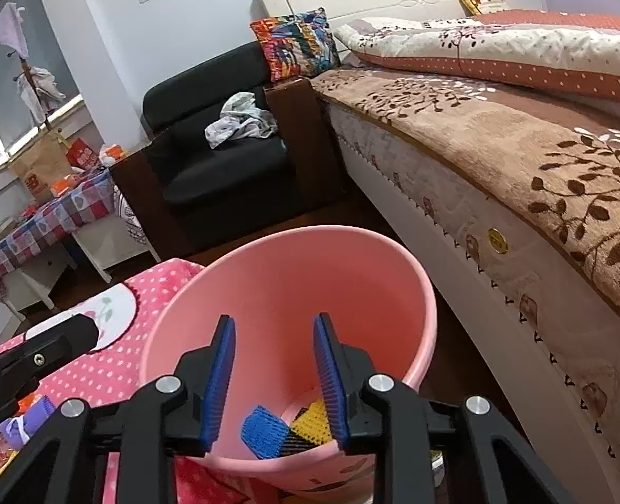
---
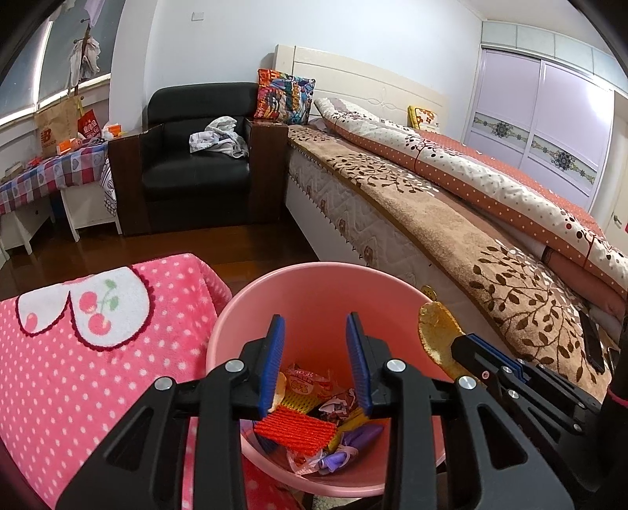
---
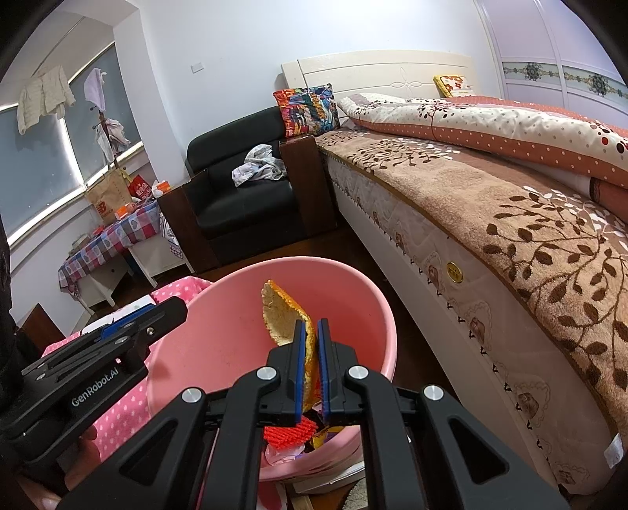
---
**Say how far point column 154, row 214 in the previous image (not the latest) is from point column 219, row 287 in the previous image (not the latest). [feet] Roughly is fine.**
Around 3 ft.

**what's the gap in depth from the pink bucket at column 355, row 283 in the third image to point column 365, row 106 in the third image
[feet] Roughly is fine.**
Around 3 ft.

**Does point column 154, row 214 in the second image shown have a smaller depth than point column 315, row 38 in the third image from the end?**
Yes.

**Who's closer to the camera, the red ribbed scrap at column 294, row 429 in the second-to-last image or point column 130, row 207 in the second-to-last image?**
The red ribbed scrap at column 294, row 429 in the second-to-last image.

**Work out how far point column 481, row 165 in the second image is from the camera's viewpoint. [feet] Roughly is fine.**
Around 2 ft.

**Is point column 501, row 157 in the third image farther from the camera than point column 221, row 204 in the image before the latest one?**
No.

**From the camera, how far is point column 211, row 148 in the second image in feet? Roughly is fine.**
Around 4 ft.

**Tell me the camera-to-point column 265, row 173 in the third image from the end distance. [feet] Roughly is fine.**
Around 4 ft.

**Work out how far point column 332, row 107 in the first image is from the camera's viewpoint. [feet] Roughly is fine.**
Around 4 ft.

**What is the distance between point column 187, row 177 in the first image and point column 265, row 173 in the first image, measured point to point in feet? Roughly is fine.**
Around 1 ft.

